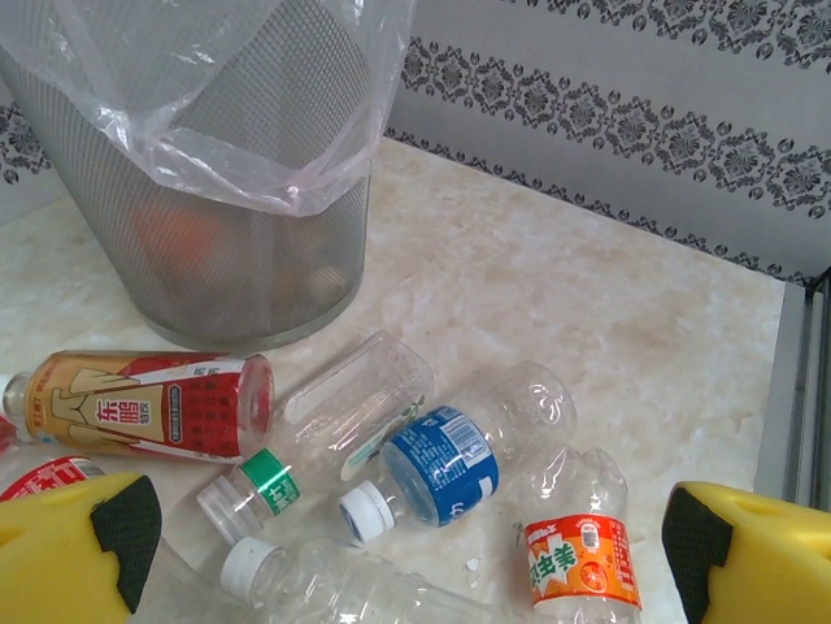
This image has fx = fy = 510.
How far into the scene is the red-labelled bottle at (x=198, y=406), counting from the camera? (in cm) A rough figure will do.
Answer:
~31cm
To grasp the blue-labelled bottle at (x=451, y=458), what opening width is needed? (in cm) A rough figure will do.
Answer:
~6cm
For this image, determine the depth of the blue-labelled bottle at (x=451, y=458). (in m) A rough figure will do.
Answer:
~0.30m
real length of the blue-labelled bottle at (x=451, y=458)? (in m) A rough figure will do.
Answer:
~0.16m
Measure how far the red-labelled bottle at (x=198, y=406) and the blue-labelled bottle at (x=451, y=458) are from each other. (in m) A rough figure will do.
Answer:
~0.15m
